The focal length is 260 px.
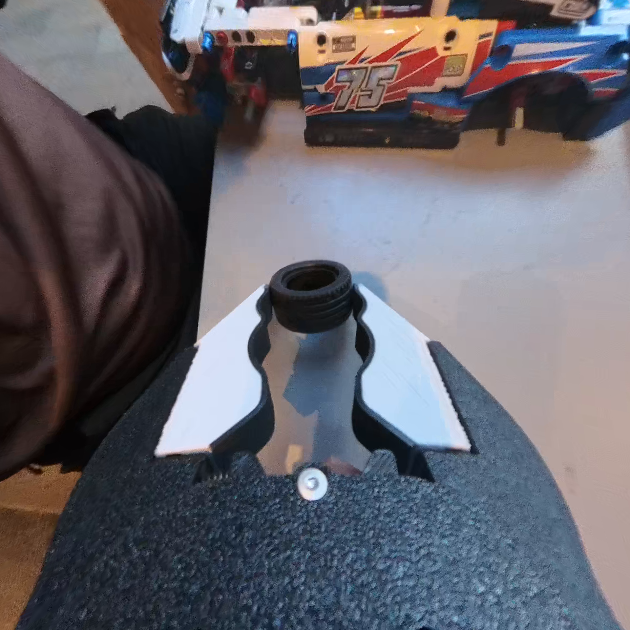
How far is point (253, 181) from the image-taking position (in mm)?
184

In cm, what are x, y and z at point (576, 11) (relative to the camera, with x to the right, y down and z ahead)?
(11.5, -13.4, 11.6)

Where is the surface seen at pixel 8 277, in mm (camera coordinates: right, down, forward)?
(-183, -23, 158)

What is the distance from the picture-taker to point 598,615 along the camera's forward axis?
4.0 centimetres

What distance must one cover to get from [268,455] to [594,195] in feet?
0.797

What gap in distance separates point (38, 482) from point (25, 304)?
113.5 cm

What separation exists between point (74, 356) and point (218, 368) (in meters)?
0.182

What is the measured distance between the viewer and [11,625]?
811mm

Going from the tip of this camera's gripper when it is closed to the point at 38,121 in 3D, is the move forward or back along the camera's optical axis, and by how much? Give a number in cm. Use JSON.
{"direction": "forward", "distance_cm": 3.0}

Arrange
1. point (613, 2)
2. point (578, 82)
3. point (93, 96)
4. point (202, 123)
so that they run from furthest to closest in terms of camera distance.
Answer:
1. point (93, 96)
2. point (202, 123)
3. point (578, 82)
4. point (613, 2)

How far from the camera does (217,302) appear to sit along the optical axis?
174 millimetres

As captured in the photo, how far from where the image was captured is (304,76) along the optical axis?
15.0 centimetres

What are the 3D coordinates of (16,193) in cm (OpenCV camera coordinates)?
(-18.4, -7.5, 16.3)

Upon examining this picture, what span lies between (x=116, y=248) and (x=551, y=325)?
302 mm

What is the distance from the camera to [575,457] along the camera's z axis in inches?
5.31

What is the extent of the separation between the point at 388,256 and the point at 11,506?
1.404 metres

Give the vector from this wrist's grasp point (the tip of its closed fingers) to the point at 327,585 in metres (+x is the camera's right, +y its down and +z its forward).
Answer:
(0.002, 0.055, -0.113)

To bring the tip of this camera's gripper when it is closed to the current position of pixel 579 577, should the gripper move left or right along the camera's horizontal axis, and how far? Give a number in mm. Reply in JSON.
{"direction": "right", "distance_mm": 44}

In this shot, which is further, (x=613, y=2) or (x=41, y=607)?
(x=613, y=2)

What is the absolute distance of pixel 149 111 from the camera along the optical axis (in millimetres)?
338

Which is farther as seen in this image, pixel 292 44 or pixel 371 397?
pixel 292 44

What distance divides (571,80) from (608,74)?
18 mm

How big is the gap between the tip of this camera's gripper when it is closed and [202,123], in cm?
30.8

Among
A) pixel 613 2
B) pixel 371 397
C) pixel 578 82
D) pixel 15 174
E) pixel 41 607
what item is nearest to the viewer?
pixel 41 607

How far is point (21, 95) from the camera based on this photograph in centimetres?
18.2

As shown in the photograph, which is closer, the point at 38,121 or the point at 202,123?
the point at 38,121

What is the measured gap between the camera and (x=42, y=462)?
0.792 ft
